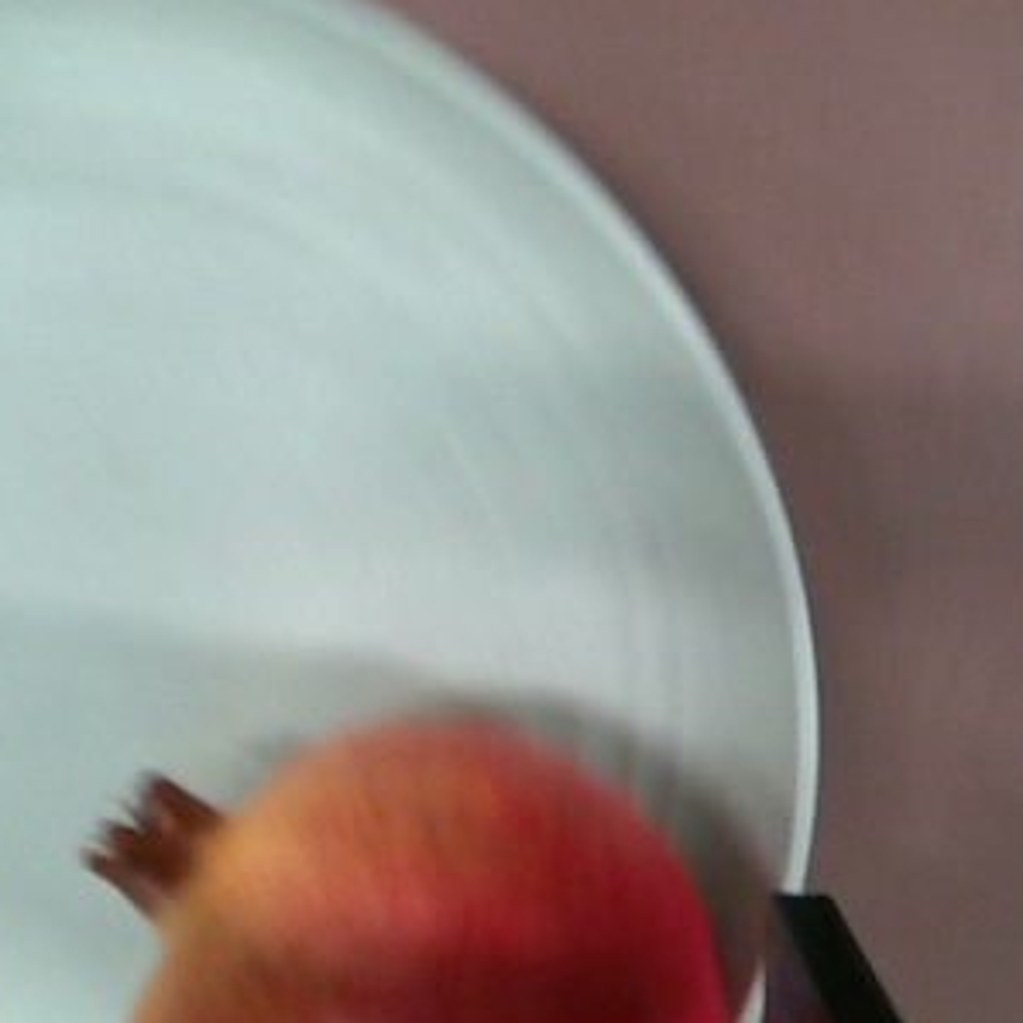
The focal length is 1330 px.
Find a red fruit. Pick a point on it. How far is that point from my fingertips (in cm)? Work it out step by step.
Where the fingertips would meet: at (384, 921), depth: about 16.4 cm
Red fruit: at (434, 1017), depth: about 15.8 cm
Forward = object depth - fingertip depth = 15.8 - 16.4 = -0.6 cm
Right of the fingertips: about 0.6 cm
Down from the fingertips: about 1.0 cm
Distance = sqrt(forward^2 + right^2 + down^2) = sqrt((-0.6)^2 + 0.6^2 + 1.0^2) = 1.3 cm
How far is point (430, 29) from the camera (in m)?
0.19
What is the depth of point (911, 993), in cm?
21.3
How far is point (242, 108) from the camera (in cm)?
18.7
